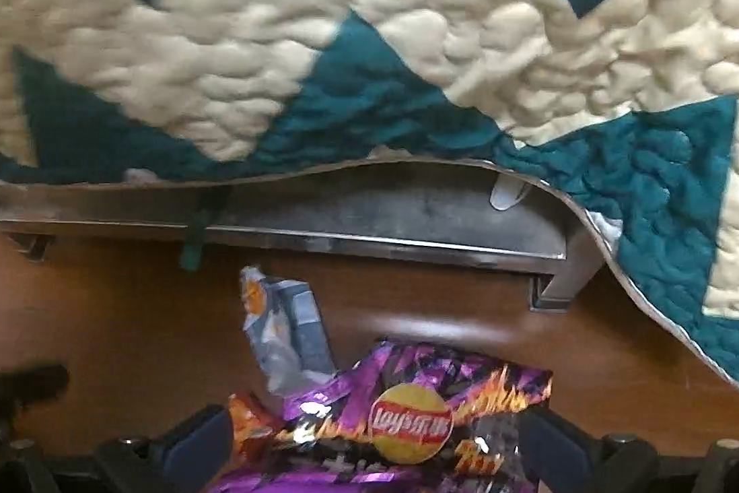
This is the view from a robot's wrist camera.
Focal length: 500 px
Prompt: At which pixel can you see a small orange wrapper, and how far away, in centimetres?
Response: (245, 419), 39.3 cm

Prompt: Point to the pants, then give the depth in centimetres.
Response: Not found

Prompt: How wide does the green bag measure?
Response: Not in view

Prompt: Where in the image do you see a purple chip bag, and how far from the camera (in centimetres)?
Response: (390, 429), 38.8 cm

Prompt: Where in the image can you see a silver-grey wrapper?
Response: (282, 335)

